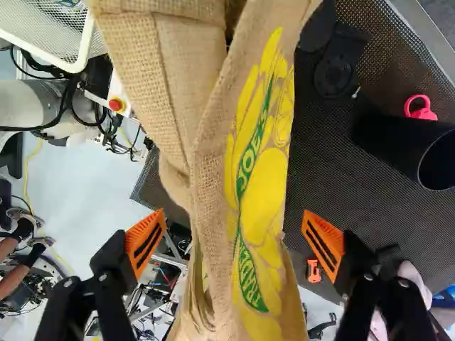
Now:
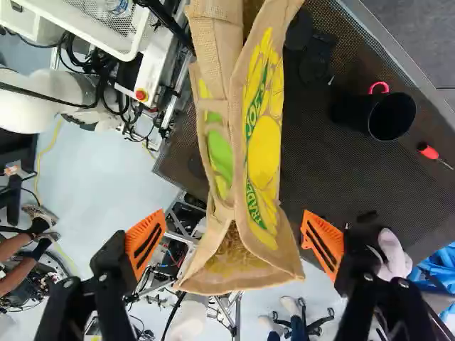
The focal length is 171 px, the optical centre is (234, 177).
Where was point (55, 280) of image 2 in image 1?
[52, 284]
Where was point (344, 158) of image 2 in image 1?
[365, 185]
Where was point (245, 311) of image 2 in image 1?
hidden
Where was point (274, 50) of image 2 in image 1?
[282, 58]
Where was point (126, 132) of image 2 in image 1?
[107, 143]
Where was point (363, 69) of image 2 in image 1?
[400, 78]
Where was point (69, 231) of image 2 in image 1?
[62, 237]
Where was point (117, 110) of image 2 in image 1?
[93, 120]
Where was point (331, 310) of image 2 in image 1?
[333, 315]
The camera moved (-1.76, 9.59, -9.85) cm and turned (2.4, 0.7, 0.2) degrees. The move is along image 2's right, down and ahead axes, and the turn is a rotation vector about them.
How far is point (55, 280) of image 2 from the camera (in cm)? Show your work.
In image 1: (52, 284)
Lens distortion: too large to triangulate
Estimated depth ≈ 159.9 cm
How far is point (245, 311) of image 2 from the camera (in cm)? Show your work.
In image 1: hidden, so can't triangulate
Estimated depth ≈ 193.3 cm
